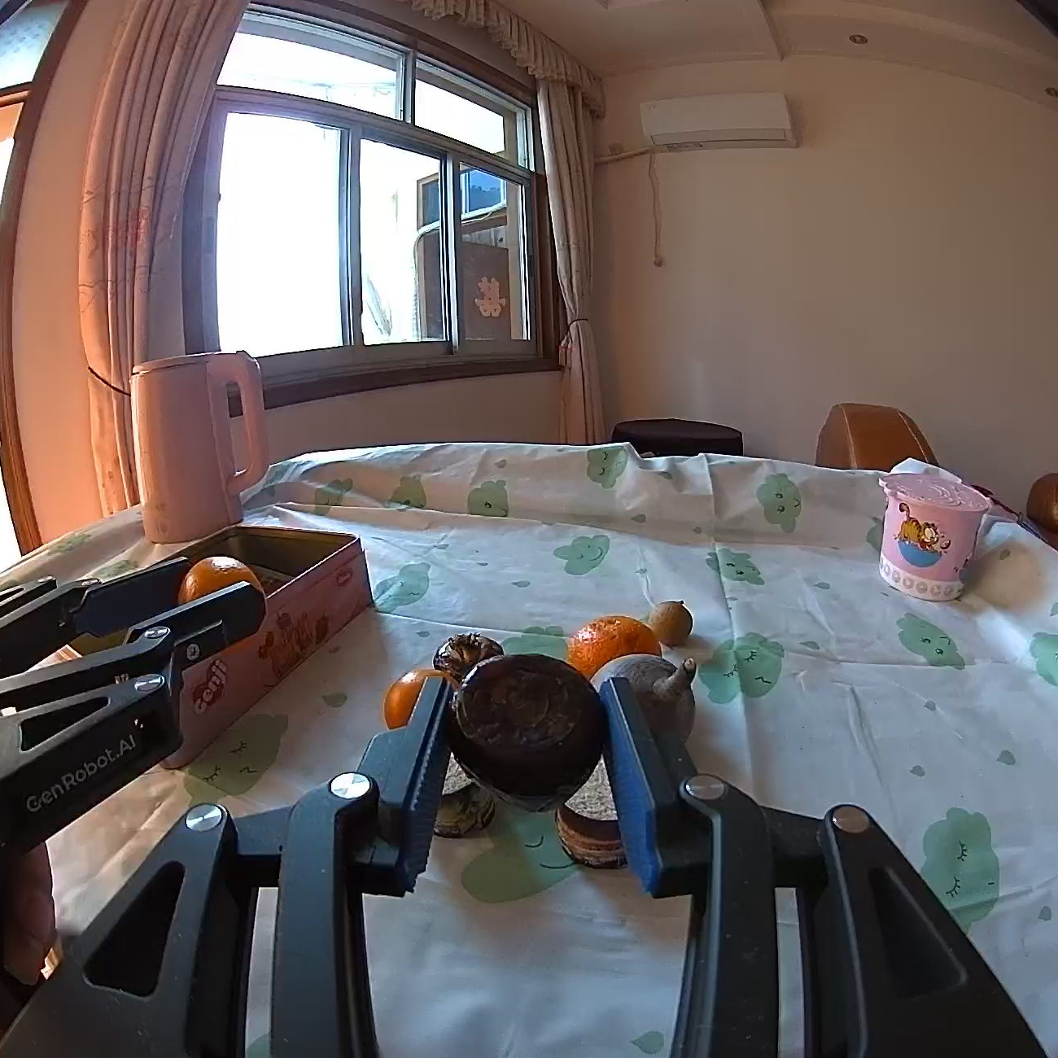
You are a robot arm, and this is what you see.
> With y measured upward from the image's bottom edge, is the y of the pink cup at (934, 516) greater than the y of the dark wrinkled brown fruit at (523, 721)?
Yes.
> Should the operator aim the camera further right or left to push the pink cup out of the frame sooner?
Left.
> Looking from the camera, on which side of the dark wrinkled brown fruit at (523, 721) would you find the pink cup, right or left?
Right.
